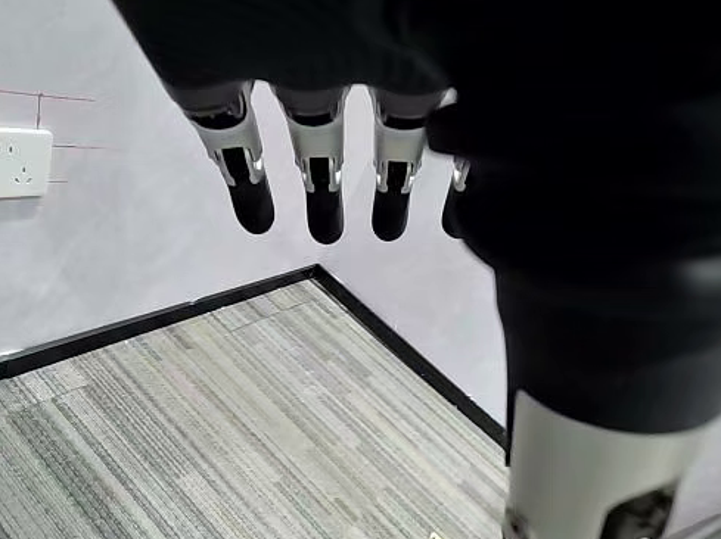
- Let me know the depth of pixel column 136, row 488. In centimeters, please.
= 66.2
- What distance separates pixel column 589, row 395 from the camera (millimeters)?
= 63
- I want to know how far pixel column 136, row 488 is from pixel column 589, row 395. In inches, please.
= 30.1
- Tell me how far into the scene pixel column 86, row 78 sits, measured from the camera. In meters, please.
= 0.558
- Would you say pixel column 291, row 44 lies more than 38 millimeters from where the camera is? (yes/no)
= yes
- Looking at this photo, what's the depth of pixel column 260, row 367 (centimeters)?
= 97.2
